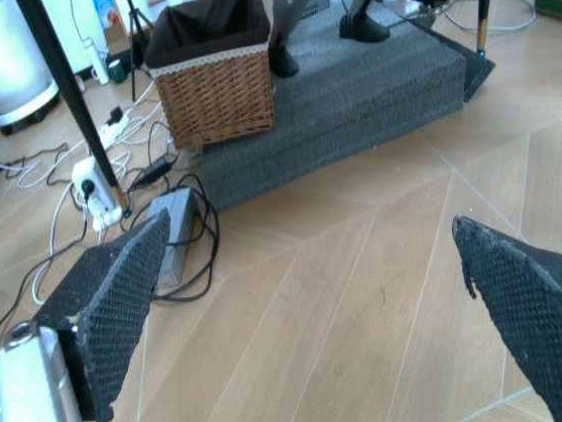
- How long is it, the wicker basket seen at (216, 98)? Tell me briefly.
- Estimated 28.5cm.
